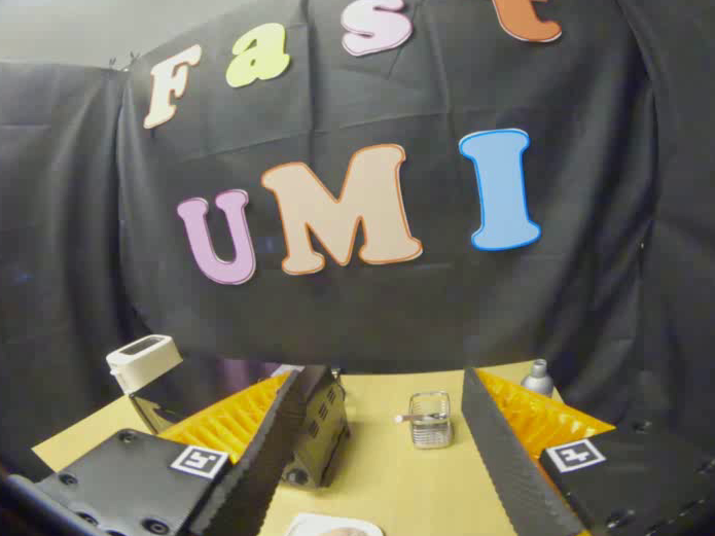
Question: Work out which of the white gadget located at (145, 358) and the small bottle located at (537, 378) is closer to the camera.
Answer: small bottle

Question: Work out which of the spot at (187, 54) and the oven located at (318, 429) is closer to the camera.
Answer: oven located at (318, 429)

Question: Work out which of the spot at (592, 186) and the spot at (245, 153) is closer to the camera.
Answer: spot at (592, 186)

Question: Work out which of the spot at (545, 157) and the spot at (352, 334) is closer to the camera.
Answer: spot at (545, 157)

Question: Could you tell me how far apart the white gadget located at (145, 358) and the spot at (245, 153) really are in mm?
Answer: 679

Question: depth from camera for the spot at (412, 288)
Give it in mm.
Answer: 803

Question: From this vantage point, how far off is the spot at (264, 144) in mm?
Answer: 793

